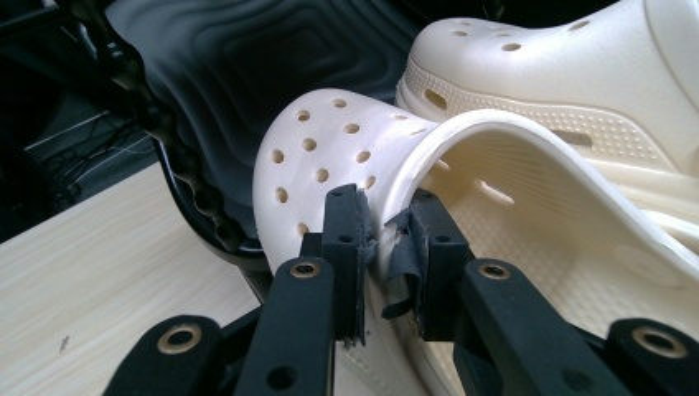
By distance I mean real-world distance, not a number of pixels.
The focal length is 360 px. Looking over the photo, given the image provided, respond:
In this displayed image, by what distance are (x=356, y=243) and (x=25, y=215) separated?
5.660 ft

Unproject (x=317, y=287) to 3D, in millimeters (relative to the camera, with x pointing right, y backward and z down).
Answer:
(-6, -66, 17)

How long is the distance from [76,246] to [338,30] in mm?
389

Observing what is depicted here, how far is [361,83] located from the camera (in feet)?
1.096

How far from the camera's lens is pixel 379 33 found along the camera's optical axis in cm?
34.8

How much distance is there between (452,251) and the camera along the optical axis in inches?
2.93

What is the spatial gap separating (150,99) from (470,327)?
159 mm

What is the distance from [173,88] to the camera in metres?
0.298

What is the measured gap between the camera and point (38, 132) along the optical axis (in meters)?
1.763

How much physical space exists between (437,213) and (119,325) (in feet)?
1.182

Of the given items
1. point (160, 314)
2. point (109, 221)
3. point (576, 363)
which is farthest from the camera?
point (109, 221)

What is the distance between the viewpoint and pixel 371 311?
8.5 cm

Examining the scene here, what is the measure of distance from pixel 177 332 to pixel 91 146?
2.187 metres

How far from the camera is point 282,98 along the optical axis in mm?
316

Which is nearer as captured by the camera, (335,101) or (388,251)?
(388,251)

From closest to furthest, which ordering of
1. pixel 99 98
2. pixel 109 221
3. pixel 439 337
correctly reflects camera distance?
pixel 439 337, pixel 109 221, pixel 99 98

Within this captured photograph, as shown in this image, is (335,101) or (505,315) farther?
(335,101)

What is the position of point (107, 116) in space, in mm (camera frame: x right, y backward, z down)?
(-1323, -1954, -447)

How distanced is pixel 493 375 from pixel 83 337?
0.394 metres

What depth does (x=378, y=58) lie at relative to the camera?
0.343 meters

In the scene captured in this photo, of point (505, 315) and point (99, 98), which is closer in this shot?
point (505, 315)

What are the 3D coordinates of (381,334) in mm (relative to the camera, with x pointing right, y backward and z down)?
(8, -82, 31)

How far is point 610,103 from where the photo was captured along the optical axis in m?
0.116
